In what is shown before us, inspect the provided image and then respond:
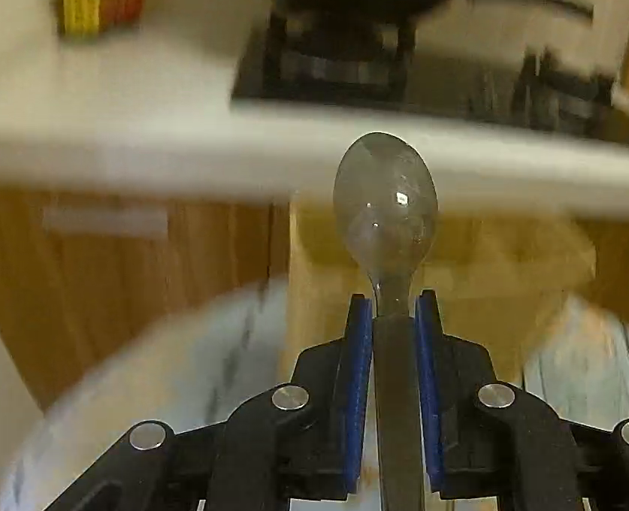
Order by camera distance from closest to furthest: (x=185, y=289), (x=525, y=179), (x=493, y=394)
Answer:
(x=493, y=394) < (x=525, y=179) < (x=185, y=289)

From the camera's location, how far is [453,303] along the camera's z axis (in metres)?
0.235

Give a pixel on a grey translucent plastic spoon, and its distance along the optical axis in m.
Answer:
[387, 201], 0.141 m

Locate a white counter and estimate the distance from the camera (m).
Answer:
(111,119), 0.414 m

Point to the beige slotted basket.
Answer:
(472, 269)

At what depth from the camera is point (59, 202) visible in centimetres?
42.4

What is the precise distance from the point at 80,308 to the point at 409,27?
59.0 centimetres

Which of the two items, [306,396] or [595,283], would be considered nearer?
[306,396]

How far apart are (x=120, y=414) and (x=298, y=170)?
260mm

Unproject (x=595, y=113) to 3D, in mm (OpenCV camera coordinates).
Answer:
(474, -234, 650)

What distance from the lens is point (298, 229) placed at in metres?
0.256

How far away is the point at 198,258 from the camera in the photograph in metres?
0.484

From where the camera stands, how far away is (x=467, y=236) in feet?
1.027

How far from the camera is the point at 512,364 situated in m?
0.308

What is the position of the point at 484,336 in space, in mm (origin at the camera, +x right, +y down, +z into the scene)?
(102, 52, 268)

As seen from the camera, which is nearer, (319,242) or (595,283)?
(319,242)

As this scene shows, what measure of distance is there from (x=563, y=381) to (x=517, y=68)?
0.743m

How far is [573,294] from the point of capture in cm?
26.6

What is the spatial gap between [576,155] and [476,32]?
566 mm

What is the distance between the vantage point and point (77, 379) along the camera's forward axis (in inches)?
24.12
